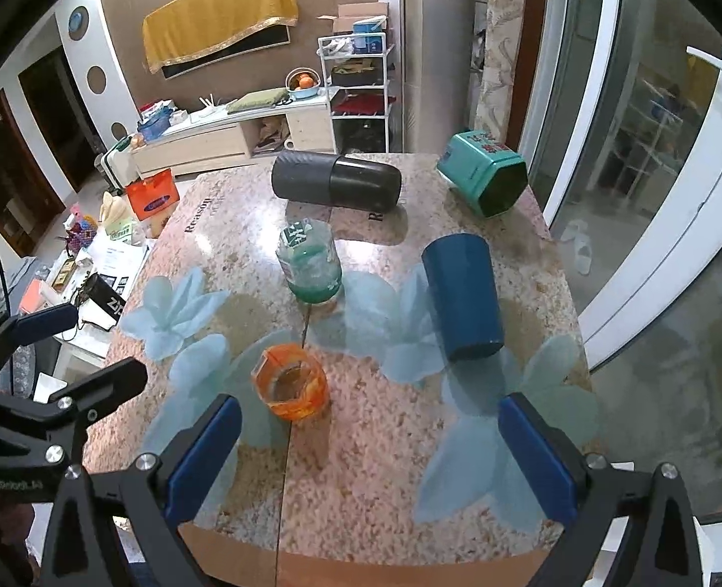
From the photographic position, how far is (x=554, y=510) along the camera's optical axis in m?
0.058

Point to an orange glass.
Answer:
(291, 382)

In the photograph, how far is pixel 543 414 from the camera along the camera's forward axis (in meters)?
0.259

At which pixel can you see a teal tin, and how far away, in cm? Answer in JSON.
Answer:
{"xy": [484, 174], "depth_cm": 34.8}

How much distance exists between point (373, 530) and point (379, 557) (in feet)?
0.098

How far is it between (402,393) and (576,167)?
1.000 metres

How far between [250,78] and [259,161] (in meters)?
0.629

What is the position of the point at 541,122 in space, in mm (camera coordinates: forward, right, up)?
(1143, 869, 850)

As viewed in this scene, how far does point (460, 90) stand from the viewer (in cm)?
129.7

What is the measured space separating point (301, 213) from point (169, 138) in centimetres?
205.4

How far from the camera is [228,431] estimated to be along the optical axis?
9.8cm

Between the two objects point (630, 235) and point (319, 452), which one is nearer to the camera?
point (319, 452)

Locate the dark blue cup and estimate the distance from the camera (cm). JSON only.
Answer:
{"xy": [464, 297], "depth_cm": 27.9}

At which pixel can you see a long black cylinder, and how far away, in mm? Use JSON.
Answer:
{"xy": [336, 182], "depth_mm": 393}

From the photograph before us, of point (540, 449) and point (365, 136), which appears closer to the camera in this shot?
point (540, 449)

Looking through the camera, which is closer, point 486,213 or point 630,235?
point 486,213

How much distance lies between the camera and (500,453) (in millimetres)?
245

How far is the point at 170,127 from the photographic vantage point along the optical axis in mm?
1724

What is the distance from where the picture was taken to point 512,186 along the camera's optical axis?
1.248 ft

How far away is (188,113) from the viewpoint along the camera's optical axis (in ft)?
6.015

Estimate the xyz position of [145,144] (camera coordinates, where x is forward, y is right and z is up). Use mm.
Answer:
(1752, -1686, 1177)

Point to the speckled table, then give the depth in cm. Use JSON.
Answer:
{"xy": [399, 447], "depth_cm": 26.1}
